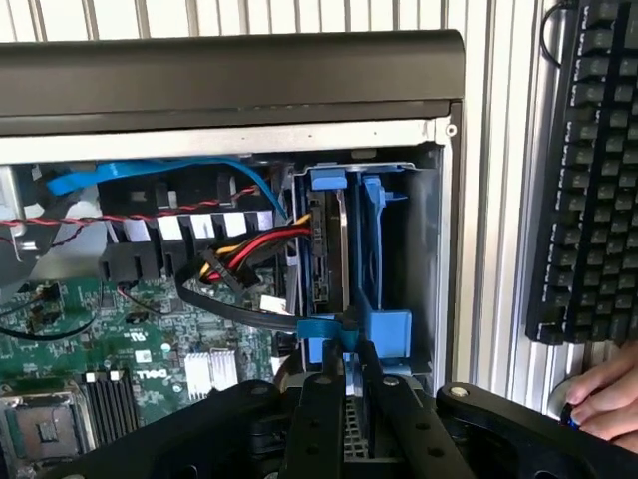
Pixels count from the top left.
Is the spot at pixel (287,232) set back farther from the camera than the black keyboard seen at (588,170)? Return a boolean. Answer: false
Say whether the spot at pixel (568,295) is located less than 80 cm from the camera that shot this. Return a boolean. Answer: true
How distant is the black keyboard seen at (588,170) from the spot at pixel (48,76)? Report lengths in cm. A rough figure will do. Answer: 38 cm
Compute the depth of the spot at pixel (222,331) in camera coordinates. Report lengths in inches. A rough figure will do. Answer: 14 in
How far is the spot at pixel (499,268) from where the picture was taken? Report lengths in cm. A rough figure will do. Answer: 38 cm
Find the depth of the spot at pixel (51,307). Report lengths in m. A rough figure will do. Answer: 0.34 m
